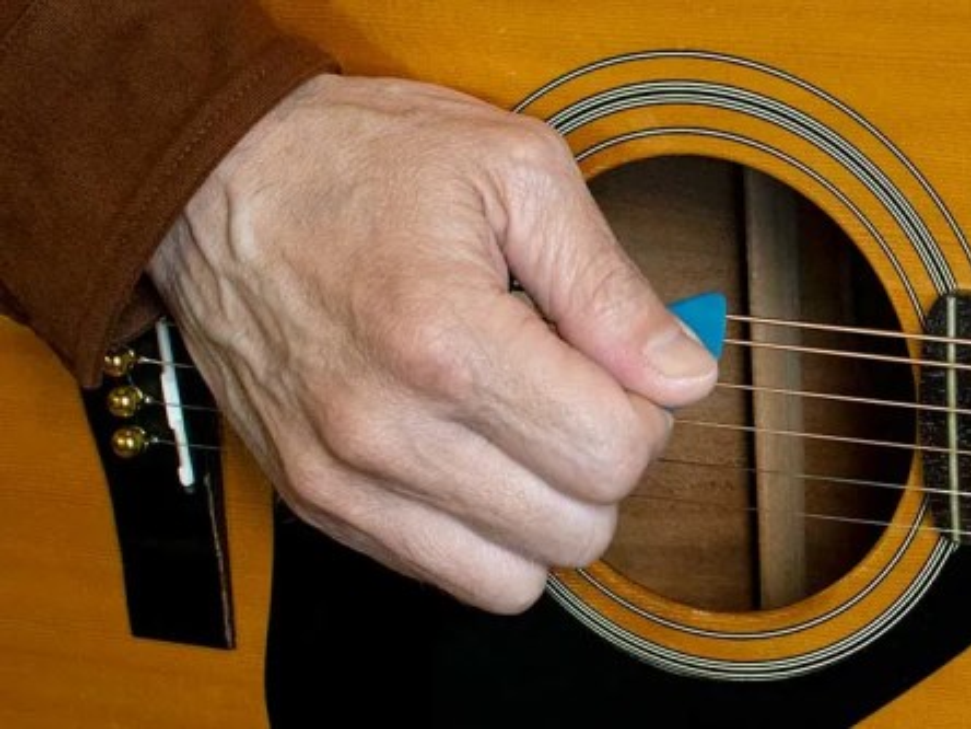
From this vantage point, how far off is the guitar bridge?
=> About 61.1 centimeters.
In three-dimensional space, how far apart are the guitar bridge seen at (167, 491) and the blue guitar pick seen at (705, 318)?
=> About 15.2 centimeters.
Compute the depth of the blue guitar pick in camera coordinates.
=> About 53.6 centimeters.
